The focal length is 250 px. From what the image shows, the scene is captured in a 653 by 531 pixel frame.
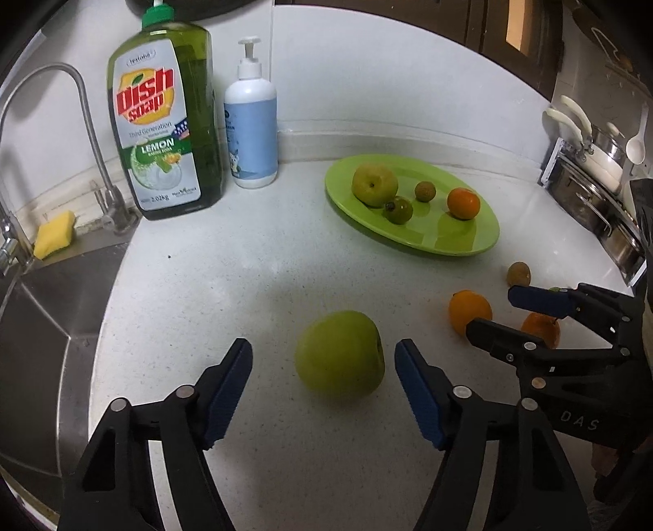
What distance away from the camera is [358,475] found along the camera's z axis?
107mm

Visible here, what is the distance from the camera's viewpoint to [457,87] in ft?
0.977

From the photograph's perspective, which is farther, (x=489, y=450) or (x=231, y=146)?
(x=231, y=146)

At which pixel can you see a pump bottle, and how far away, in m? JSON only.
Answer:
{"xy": [251, 127], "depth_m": 0.226}

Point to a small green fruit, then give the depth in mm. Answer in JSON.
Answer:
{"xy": [399, 209], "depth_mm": 234}

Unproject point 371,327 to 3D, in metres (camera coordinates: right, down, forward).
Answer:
(0.024, 0.025, 0.122)

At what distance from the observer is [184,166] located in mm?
206

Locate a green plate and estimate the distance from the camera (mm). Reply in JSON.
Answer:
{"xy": [462, 240], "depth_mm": 231}

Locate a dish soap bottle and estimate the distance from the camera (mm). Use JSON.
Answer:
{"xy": [164, 114], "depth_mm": 159}

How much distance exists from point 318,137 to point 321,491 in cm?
39.7

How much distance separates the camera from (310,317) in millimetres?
176

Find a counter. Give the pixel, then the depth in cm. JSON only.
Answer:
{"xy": [244, 265], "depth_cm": 20.4}

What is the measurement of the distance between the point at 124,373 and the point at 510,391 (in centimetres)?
28.8

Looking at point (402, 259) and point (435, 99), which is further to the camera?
point (435, 99)

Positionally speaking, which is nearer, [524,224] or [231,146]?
[231,146]

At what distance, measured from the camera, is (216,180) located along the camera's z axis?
249mm

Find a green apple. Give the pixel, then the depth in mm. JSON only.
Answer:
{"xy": [340, 360], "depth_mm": 110}

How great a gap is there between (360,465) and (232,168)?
0.314m

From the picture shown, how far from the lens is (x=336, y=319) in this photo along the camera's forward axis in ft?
0.404

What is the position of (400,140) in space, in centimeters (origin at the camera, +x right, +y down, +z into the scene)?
(12.8, -22.7, 35.8)

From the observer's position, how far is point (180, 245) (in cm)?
21.7

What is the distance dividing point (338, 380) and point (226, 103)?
0.905 ft

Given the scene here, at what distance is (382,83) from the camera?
0.949ft
